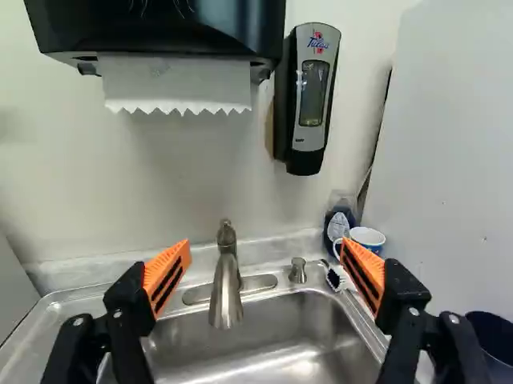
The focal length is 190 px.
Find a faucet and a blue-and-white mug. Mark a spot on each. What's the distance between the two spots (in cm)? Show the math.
Faucet: at (226, 295), depth ≈ 28.8 cm
Blue-and-white mug: at (367, 237), depth ≈ 51.7 cm
Difference in the image plane ≈ 34.0 cm
Depth difference = 51.7 - 28.8 = 22.9 cm
Distance = √(difference in the image plane² + depth difference²) = √(34.0² + 22.9²) = 41.0 cm
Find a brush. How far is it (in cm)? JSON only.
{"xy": [336, 278], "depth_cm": 51.8}
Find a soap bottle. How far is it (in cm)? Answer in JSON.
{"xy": [339, 218], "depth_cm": 56.4}
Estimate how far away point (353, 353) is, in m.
0.44
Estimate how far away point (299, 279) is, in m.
0.56
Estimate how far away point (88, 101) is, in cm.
38.4
